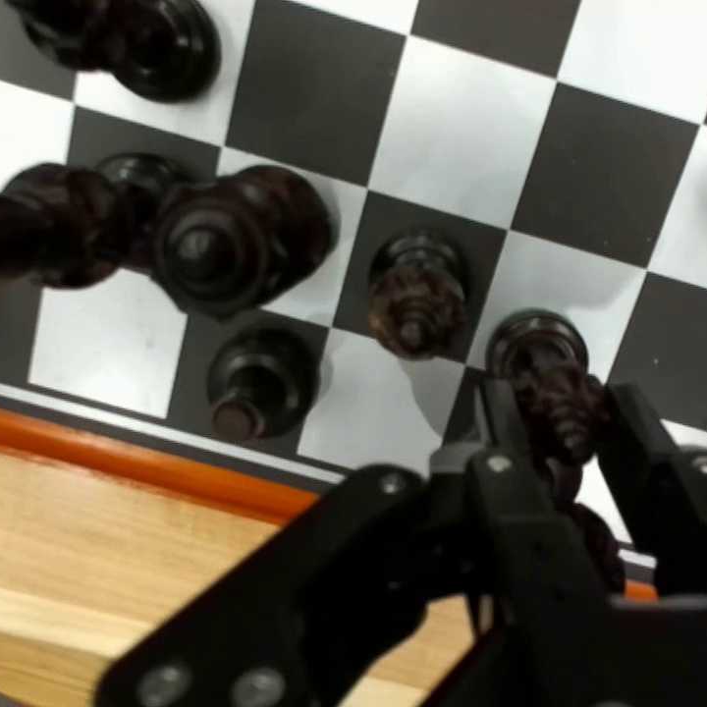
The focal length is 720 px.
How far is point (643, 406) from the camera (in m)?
0.152
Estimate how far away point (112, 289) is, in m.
0.200
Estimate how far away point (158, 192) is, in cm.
18.1
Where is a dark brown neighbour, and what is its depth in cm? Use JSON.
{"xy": [418, 296], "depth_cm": 14.7}
